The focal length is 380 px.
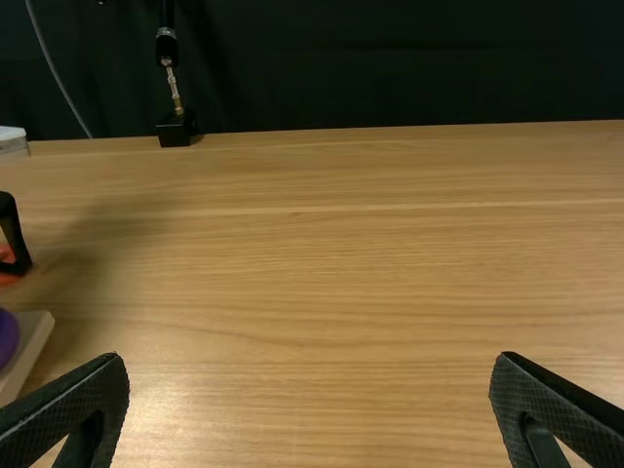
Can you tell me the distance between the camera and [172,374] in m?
0.262

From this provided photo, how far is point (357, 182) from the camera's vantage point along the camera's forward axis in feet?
1.515

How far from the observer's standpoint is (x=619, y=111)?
64.1 centimetres

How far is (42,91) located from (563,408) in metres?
0.899

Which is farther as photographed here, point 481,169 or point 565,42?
point 565,42

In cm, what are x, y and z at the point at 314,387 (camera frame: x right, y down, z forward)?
(0.6, 10.0, 24.8)

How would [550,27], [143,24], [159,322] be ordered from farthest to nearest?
[143,24] → [550,27] → [159,322]

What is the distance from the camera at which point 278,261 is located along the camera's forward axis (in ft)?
1.154

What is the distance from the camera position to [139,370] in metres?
0.266

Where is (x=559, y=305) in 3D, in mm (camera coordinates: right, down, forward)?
(198, 54, 292)

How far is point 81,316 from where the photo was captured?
310 millimetres

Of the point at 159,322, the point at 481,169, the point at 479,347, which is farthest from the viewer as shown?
the point at 481,169

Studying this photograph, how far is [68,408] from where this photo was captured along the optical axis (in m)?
0.073

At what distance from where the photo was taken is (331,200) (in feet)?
1.415

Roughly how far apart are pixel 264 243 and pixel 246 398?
16.3cm

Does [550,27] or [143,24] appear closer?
[550,27]

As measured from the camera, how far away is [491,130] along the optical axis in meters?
0.567

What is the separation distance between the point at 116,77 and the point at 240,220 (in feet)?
1.549

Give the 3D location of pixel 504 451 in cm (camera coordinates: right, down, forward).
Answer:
(11.2, 12.2, 21.0)

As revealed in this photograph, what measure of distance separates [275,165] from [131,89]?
1.238 feet

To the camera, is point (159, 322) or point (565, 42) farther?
point (565, 42)

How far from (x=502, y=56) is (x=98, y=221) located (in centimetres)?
64.8

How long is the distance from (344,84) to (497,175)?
12.88 inches
